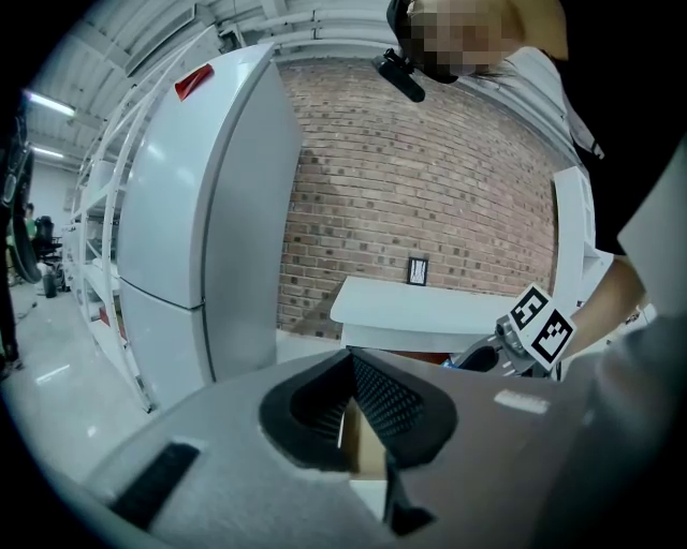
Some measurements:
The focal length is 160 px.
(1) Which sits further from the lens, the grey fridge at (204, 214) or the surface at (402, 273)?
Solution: surface at (402, 273)
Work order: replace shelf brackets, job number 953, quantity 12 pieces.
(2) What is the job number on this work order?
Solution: The job number is 953.
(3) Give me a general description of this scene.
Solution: A wide fisheye view shows an indoor room with a tall fridge on the left, a brick wall behind and a low table against it. A person in dark clothing leans in from the right, with their face blurred out. The dark ridged jaws of a gripper fill the lower middle of the view.
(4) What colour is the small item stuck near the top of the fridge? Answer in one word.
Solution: Red
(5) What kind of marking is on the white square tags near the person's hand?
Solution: The tags carry bold black-and-white blocky patterns, like printed tracking markers.
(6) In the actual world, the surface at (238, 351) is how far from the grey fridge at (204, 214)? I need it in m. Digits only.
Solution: 0.477
